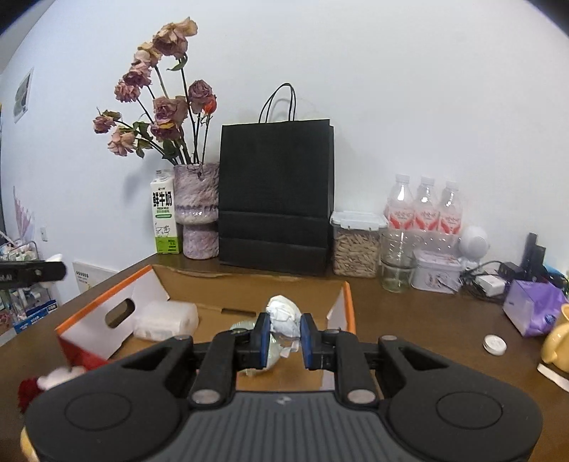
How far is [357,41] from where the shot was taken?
18.63 inches

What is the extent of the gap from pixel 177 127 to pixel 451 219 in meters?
0.64

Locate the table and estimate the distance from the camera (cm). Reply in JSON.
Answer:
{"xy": [427, 320], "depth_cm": 39.2}

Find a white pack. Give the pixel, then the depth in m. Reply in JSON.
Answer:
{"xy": [165, 320], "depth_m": 0.327}

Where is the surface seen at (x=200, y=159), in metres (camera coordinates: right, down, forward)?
(-0.215, -0.242, 0.608)

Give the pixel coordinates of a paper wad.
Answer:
(283, 318)

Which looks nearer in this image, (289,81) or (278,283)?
(278,283)

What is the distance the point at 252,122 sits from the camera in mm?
617

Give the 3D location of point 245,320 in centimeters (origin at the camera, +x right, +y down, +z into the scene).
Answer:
(-6.2, 9.9, 40.2)

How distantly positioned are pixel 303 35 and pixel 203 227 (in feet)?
1.87

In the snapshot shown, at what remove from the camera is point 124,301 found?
348 millimetres

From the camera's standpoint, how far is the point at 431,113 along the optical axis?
0.49 meters

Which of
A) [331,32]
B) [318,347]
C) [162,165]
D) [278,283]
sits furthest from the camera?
[162,165]

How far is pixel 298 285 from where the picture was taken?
386 millimetres

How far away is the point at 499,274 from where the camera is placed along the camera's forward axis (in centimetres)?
51.5

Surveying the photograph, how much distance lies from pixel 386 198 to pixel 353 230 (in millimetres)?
149

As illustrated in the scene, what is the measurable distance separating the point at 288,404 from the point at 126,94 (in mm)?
711

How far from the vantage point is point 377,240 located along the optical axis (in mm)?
524

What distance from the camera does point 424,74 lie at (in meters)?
0.46

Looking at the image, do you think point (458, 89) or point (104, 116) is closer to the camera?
point (458, 89)
